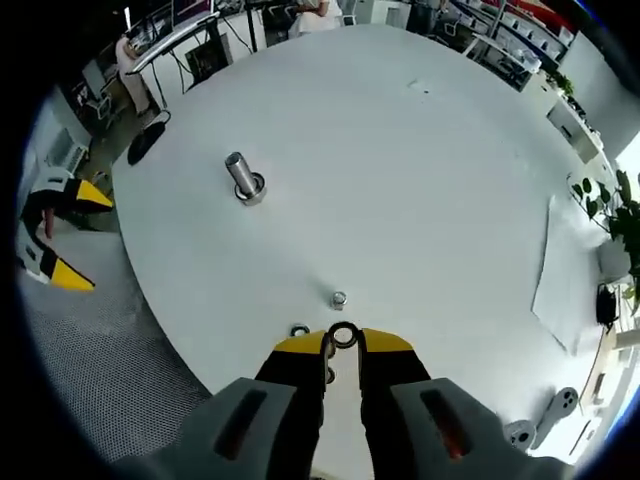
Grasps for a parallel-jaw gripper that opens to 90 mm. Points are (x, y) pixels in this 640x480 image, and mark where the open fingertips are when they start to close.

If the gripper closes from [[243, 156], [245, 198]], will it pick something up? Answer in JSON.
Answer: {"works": true}

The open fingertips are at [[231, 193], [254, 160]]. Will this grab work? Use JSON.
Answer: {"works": true}

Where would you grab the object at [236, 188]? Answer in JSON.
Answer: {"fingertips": [[238, 201], [251, 155]]}

